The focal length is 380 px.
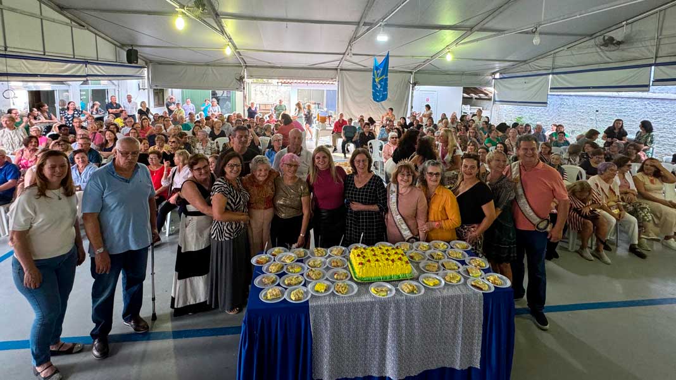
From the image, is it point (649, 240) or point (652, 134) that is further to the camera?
point (652, 134)

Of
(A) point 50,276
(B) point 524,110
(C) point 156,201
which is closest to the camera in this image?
(A) point 50,276

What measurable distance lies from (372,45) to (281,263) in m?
8.53

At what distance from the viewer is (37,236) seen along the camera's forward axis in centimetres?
226

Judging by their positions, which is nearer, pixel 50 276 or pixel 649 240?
pixel 50 276

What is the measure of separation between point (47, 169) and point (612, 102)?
1361 centimetres

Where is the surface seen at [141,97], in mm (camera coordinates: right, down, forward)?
(-6892, -3241, 13367)

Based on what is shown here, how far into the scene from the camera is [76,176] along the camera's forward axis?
14.9 ft

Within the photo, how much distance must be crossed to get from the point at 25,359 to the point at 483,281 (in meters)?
3.16

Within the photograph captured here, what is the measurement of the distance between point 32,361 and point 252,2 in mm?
6385

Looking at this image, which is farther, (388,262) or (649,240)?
(649,240)

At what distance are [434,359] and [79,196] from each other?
4532mm

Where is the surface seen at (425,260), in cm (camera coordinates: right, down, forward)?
(62, 50, 268)

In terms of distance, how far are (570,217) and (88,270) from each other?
18.5 feet

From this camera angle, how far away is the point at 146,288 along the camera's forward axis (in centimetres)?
372

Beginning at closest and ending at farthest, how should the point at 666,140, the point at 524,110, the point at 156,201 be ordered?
the point at 156,201 < the point at 666,140 < the point at 524,110

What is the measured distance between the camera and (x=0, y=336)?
2.91m

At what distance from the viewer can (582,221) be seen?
475cm

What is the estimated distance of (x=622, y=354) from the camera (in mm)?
2904

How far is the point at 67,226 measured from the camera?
7.87 feet

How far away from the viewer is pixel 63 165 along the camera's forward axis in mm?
2299

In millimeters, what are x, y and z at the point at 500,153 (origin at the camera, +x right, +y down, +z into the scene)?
(1391, -309, 3266)

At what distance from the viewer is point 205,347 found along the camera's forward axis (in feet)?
9.39
